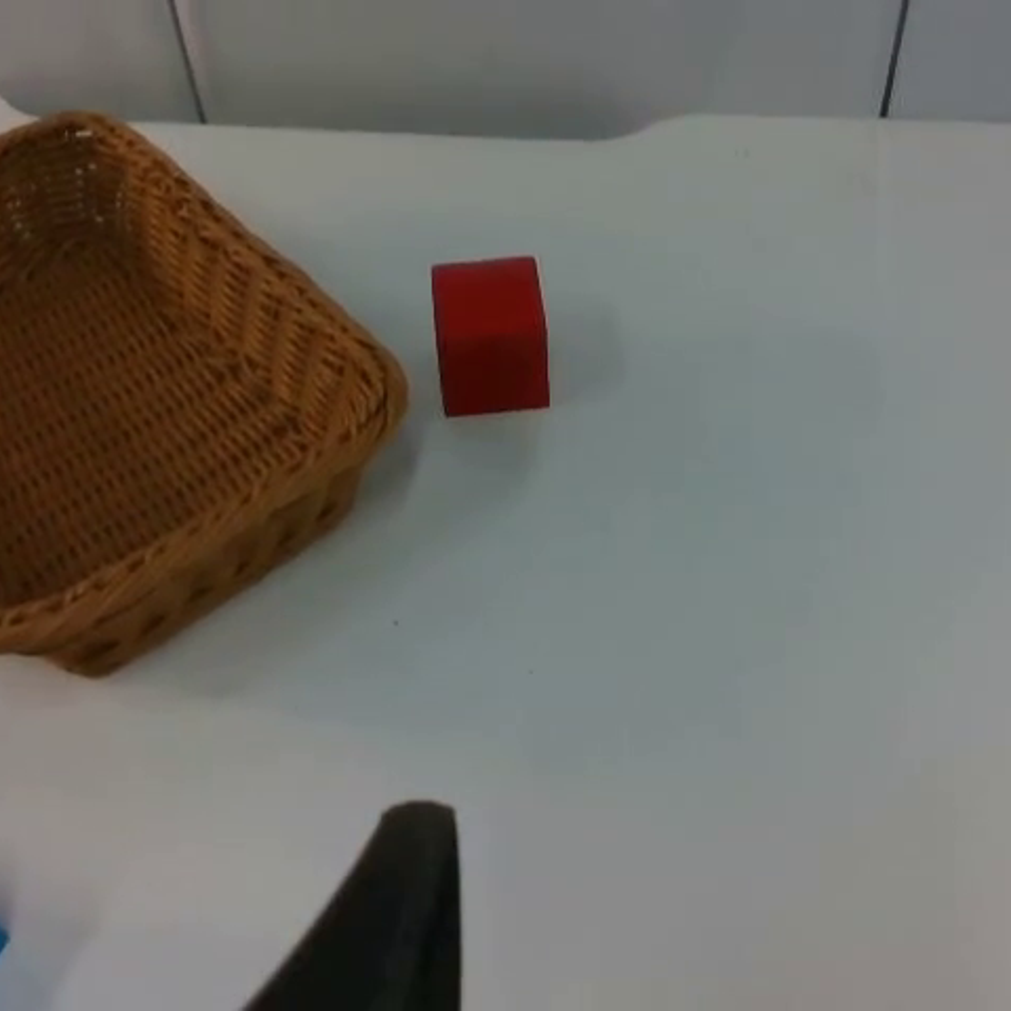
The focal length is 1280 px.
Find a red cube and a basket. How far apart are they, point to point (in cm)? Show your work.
Red cube: at (485, 304), depth ~ 55.6 cm
Basket: at (110, 409), depth ~ 58.3 cm
Difference in the image plane ~ 17.5 cm
Depth difference = 58.3 - 55.6 = 2.7 cm
Straight-line distance = sqrt(difference in the image plane**2 + depth difference**2) = sqrt(17.5**2 + 2.7**2) = 17.7 cm
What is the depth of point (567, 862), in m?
0.445
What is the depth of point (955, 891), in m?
0.430
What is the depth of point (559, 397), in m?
0.588
